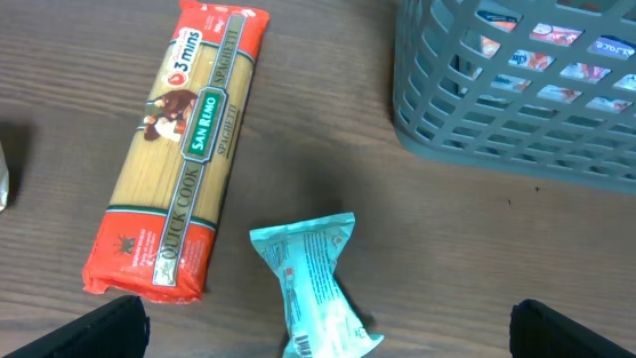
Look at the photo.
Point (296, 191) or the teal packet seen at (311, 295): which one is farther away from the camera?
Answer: Point (296, 191)
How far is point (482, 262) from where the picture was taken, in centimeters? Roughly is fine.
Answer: 34 centimeters
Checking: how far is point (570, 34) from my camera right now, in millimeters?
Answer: 201 millimeters
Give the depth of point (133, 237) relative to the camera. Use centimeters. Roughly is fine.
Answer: 28 centimeters
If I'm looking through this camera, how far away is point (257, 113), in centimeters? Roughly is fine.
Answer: 38 centimeters
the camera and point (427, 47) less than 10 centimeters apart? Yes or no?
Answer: No
